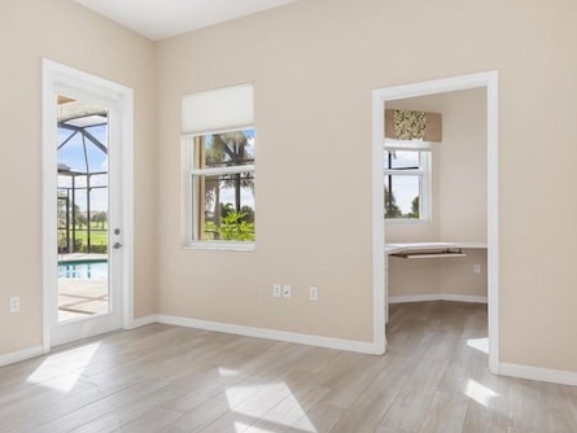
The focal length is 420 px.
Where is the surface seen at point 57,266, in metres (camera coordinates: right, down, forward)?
(-2.06, 0.45, 3.74)

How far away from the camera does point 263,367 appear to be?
320 centimetres

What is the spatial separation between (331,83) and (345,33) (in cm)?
45

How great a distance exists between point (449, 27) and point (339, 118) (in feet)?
3.59

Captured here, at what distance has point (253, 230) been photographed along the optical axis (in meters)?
4.32

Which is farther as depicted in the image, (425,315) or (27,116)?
(425,315)

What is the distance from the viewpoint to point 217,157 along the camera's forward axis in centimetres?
457

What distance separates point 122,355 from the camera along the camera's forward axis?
3487 millimetres

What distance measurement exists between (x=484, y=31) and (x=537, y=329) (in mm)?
2210

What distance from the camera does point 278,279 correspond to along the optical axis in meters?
4.00

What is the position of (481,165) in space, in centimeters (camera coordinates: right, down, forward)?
(262, -69, 569)

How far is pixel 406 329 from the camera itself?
168 inches

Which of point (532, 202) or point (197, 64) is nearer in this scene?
point (532, 202)

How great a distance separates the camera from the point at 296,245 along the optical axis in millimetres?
3913

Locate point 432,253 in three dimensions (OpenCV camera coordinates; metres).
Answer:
(1.86, 0.48, 5.42)

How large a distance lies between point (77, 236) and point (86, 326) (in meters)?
0.87

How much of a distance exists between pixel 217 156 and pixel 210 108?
51 centimetres

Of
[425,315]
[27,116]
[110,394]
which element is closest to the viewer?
[110,394]

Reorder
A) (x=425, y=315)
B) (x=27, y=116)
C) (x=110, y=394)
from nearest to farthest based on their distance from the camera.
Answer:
(x=110, y=394)
(x=27, y=116)
(x=425, y=315)

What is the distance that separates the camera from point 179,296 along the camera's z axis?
4.58m

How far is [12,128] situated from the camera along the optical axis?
3.37 metres

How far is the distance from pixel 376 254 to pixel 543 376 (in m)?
1.44

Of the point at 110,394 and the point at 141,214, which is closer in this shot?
the point at 110,394
